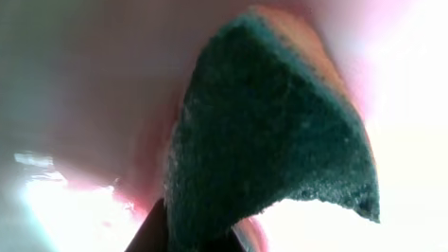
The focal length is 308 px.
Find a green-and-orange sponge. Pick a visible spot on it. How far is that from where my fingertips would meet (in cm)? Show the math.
Where the fingertips would meet: pixel (182, 217), depth ≈ 9.5 cm
Green-and-orange sponge: pixel (268, 140), depth ≈ 7.9 cm
Forward = object depth − fingertip depth = 7.9 − 9.5 = -1.6 cm
Right of the fingertips ≈ 2.2 cm
Down from the fingertips ≈ -2.5 cm
Distance = √(forward² + right² + down²) = √((-1.6)² + 2.2² + (-2.5)²) = 3.7 cm
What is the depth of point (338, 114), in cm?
8.7
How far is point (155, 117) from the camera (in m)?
0.089
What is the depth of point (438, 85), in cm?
9.1
